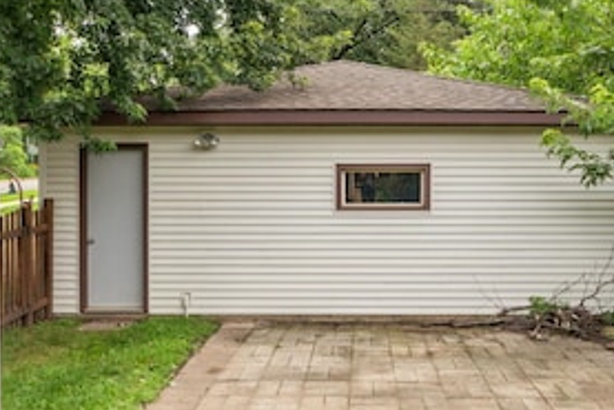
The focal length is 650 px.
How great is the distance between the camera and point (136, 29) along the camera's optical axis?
5949 mm

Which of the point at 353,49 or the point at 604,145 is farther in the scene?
the point at 353,49

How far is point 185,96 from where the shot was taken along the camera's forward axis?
275 inches

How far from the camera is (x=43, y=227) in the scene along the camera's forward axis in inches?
271

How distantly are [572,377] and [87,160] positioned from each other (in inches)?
205

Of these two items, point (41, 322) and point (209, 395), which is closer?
point (209, 395)

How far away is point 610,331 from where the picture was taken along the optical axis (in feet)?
20.7

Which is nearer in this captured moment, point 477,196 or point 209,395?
point 209,395

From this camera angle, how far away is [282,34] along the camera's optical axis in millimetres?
7366

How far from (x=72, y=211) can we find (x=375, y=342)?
139 inches

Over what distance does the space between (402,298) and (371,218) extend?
92 centimetres

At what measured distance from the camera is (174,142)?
7.01 metres

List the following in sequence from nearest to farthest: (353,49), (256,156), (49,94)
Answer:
(49,94) → (256,156) → (353,49)

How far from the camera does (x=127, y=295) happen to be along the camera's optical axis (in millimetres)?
7218

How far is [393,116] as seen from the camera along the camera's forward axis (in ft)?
22.0

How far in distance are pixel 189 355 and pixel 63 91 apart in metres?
2.63

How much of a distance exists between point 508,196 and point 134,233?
160 inches

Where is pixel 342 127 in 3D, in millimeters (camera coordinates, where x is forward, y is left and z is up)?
(6893, -386, 836)

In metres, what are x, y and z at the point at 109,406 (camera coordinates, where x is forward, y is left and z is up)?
(4.19, 1.23, -1.26)

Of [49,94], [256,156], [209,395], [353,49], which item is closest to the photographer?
[209,395]

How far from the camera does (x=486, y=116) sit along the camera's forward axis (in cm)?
665

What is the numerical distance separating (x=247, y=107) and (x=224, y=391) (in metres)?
3.20

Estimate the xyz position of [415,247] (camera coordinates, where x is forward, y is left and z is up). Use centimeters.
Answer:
(700, -118, -44)
